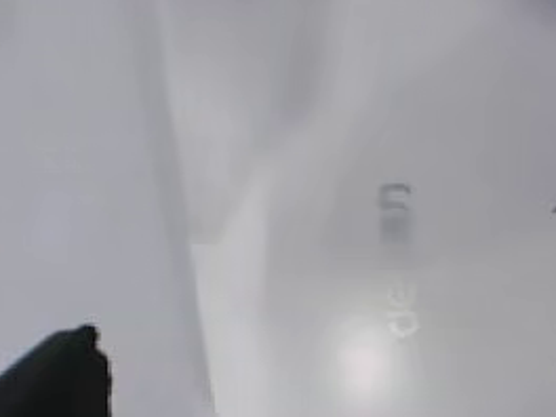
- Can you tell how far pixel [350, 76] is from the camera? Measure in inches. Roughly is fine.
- The depth is 6 inches.
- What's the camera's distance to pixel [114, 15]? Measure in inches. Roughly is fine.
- About 7 inches.
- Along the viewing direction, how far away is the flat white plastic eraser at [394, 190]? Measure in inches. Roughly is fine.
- Its depth is about 6 inches.
